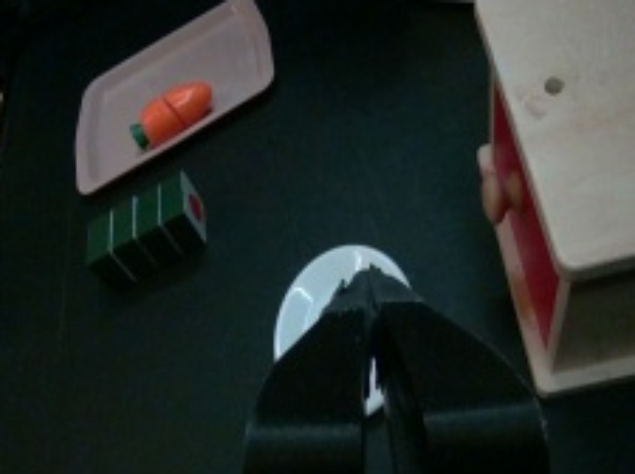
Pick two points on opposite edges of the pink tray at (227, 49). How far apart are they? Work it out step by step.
Real span ≈ 20.6 cm
Opposite edges: (77, 147), (265, 33)
Span in pixels = √((265 - 77)² + (147 - 33)²) = 220 px
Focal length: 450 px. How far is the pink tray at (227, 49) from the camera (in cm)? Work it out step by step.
Depth = focal length × real span / span in pixels = 450 × 20.6 / 220 = 42.1 cm
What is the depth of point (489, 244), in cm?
28.9
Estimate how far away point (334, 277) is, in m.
0.30
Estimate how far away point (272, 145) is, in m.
0.38
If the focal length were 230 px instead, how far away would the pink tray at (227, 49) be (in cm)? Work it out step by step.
Depth = focal length × real span / span in pixels = 230 × 20.6 / 220 = 21.5 cm
